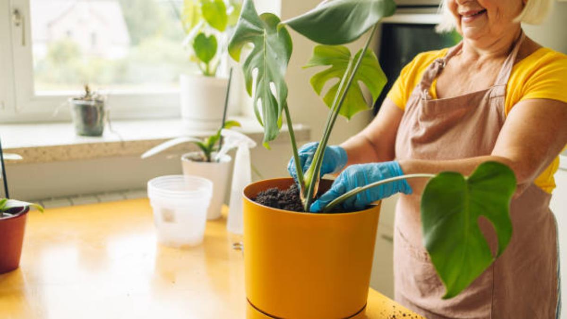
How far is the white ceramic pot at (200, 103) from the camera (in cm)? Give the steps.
Edges: (203, 75), (203, 131)
Physical span: about 19.1 cm
Span in the image = 131 - 75 = 56 px
Focal length: about 540 px
Distance = focal length * physical span / span in the image = 540 * 19.1 / 56 = 184.2 cm
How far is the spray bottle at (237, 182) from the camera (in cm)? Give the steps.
Edges: (240, 132), (227, 230)
Physical span: about 26.6 cm
Span in the image = sqrt((240 - 227)^2 + (230 - 132)^2) = 99 px
Distance = focal length * physical span / span in the image = 540 * 26.6 / 99 = 145.1 cm
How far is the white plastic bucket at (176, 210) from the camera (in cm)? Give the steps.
Edges: (179, 174), (179, 247)
Physical span: about 17.4 cm
Span in the image = 247 - 174 = 73 px
Distance = focal length * physical span / span in the image = 540 * 17.4 / 73 = 128.7 cm
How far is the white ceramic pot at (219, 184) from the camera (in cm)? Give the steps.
Edges: (212, 160), (212, 220)
Physical span: about 16.8 cm
Span in the image = 220 - 160 = 60 px
Distance = focal length * physical span / span in the image = 540 * 16.8 / 60 = 151.2 cm
